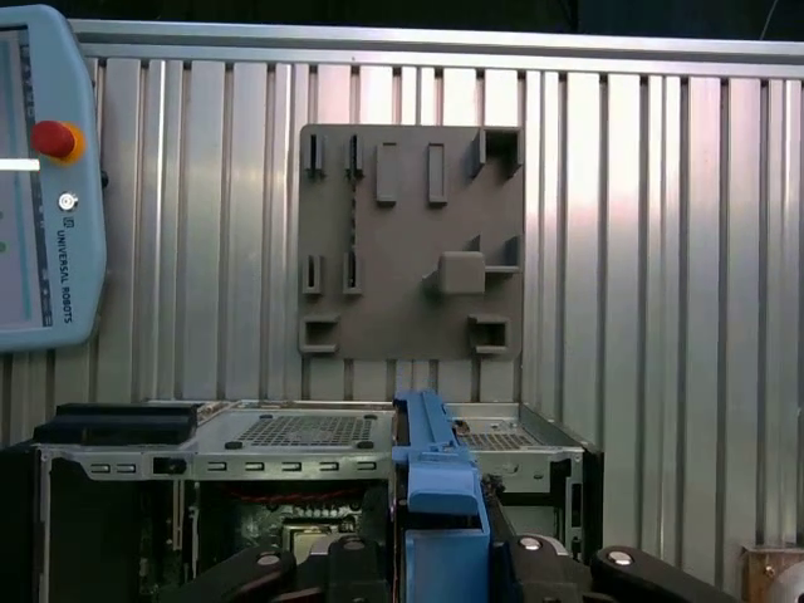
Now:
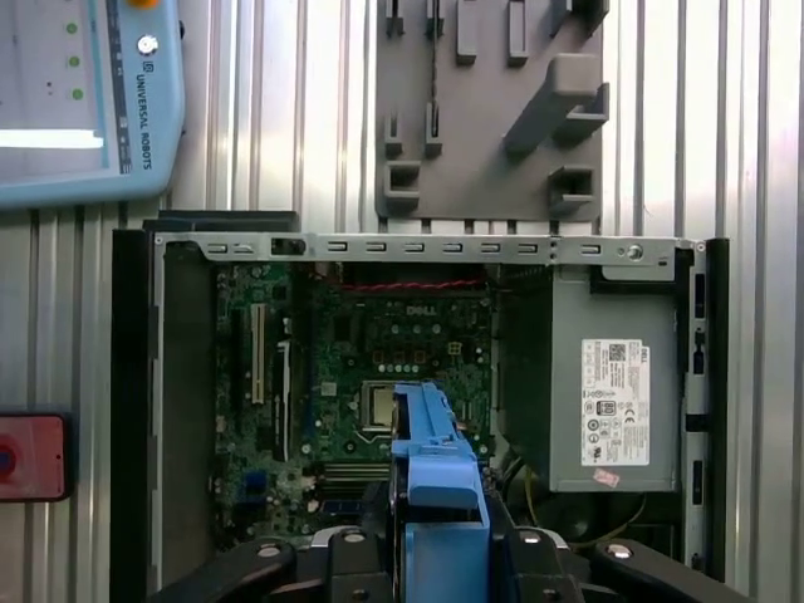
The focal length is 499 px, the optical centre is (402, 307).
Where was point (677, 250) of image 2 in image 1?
[553, 464]
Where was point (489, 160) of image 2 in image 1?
[410, 301]
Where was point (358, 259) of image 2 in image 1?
[238, 478]
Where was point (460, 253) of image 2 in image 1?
[337, 471]
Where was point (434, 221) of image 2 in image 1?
[356, 362]
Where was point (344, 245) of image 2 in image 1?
[224, 465]
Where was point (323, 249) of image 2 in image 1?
[203, 468]
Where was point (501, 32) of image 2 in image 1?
[422, 174]
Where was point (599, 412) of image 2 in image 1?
out of view
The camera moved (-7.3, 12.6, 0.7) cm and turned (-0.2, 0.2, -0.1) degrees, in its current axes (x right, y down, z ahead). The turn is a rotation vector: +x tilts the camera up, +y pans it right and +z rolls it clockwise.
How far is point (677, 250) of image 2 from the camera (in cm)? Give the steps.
Same point in image 1: (553, 464)
Lens distortion: small
Without the rotation = (553, 464) rotated by (0.2, -0.2, 0.1) degrees = (551, 462)
Parallax in y = 462 − 250 = 212 px
Pixels from centre = 462 − 307 = 155 px
Depth = (focal length × move down − pixels from centre × move ahead) ÷ parallax = (499 × 12.6 − 155 × 0.7) ÷ 212 = (6287.4 − 108.5) ÷ 212 = 6178.9 ÷ 212 = 29.1 cm
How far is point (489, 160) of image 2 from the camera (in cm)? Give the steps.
Same point in image 1: (410, 301)
Lens distortion: small
Without the rotation = (410, 301) rotated by (0.2, -0.2, 0.1) degrees = (408, 299)
Parallax in y = 299 − 160 = 139 px
Pixels from centre = 299 − 307 = -8 px
Depth = (focal length × move down − pixels from centre × move ahead) ÷ parallax = (499 × 12.6 − (-8) × 0.7) ÷ 139 = (6287.4 − (-5.6)) ÷ 139 = 6293 ÷ 139 = 45.3 cm
